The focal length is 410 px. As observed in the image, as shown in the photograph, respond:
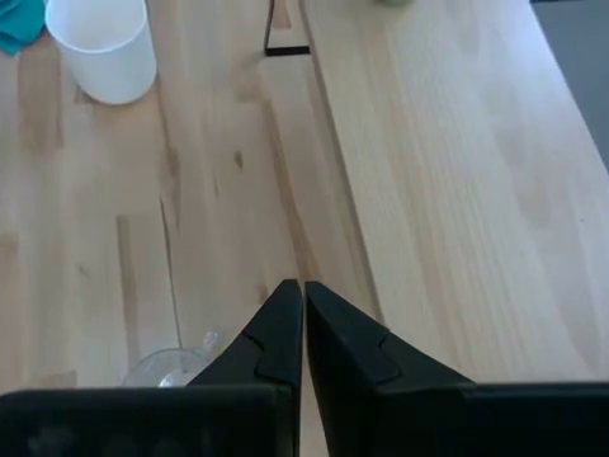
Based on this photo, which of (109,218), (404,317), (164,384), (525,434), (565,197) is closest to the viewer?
(525,434)

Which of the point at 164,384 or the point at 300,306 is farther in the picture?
the point at 164,384

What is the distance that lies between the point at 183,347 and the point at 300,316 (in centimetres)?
31.1

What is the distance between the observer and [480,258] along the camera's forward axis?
27.9 cm

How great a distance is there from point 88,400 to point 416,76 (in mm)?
326

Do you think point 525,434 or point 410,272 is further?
point 410,272

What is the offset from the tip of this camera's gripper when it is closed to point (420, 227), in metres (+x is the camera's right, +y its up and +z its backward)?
(0.074, 0.019, -0.167)

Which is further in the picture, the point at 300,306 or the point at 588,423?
the point at 300,306

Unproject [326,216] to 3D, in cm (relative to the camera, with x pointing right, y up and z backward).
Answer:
(2.2, 1.2, -42.7)

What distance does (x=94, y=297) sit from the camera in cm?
35.8

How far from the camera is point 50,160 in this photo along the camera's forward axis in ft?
1.271

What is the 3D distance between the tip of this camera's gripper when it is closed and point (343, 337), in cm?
3.4

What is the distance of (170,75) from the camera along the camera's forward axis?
442 mm

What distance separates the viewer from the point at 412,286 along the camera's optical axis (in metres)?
0.263

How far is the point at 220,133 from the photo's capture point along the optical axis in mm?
432

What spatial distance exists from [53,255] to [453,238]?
13.36 inches

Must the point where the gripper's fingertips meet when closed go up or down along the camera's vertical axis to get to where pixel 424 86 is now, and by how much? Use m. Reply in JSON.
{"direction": "up", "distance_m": 0.123}

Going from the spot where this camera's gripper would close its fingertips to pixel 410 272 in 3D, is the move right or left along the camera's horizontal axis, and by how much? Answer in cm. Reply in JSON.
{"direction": "right", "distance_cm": 6.5}

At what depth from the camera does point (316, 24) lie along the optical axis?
31.4 centimetres

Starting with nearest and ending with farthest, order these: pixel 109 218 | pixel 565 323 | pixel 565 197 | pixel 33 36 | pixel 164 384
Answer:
pixel 565 323 → pixel 565 197 → pixel 164 384 → pixel 109 218 → pixel 33 36

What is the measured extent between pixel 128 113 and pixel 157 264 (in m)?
0.167

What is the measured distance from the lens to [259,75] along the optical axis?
46.4cm

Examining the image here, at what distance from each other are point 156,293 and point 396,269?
0.733 ft

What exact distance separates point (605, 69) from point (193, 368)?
7.039ft

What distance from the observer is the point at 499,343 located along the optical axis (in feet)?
0.864

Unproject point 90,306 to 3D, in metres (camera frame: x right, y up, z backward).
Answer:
(-0.192, -0.070, -0.355)

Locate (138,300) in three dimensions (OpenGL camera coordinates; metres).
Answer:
(-0.152, -0.066, -0.365)
